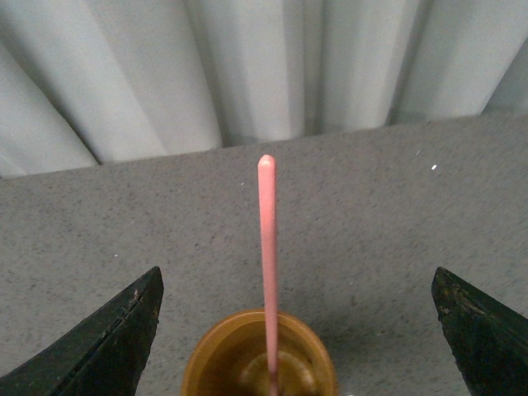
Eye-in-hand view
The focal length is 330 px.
<question>What up/down adjustment of the end effector, in its own frame, centers it on the cup @ x=228, y=362?
(A) down: 12.0 cm
(B) up: 12.0 cm</question>
<answer>(A)</answer>
<question>Is the cup @ x=228, y=362 right of the gripper or left of it?
(A) left
(B) right</question>
<answer>(A)</answer>
<question>Along the approach direction, how far is the cup @ x=228, y=362 past the fingertips?
(A) 5.1 cm
(B) 2.5 cm</question>
<answer>(A)</answer>
